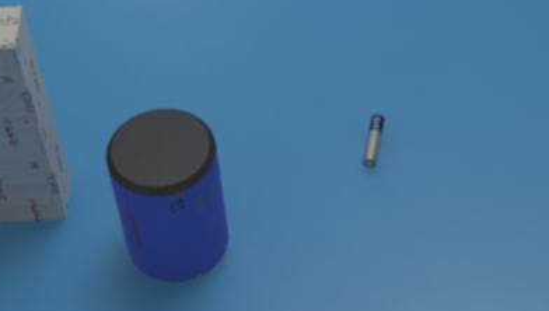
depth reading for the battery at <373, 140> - 39in
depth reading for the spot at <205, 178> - 34in
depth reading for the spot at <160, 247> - 35in
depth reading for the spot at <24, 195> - 37in
